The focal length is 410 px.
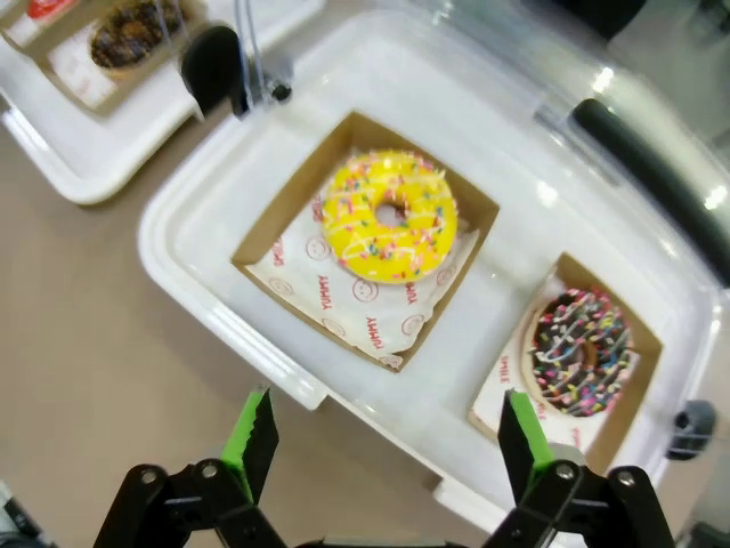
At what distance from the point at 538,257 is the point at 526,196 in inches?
2.04

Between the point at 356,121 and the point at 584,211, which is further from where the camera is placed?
the point at 584,211

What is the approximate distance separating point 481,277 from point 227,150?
8.29 inches

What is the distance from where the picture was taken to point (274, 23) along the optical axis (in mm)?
307

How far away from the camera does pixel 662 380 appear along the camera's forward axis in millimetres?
296

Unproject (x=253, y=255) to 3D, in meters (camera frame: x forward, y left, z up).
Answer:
(0.272, 0.076, 0.019)

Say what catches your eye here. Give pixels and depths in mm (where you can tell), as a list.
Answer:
- chocolate sprinkled donut (584, 351): 264 mm
- yellow sprinkled donut (390, 216)

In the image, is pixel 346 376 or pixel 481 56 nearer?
pixel 346 376

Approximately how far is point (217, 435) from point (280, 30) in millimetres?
328

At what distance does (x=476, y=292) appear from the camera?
29.9 cm

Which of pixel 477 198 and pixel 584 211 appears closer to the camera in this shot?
pixel 477 198

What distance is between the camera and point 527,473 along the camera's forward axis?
99 mm

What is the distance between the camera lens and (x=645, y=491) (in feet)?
0.242

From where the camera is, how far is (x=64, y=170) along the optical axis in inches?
10.22

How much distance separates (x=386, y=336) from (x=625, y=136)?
0.206 metres

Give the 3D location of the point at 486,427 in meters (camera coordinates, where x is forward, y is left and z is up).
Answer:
(0.266, -0.083, -0.099)

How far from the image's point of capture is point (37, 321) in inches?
10.23

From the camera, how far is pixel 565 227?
0.318 m
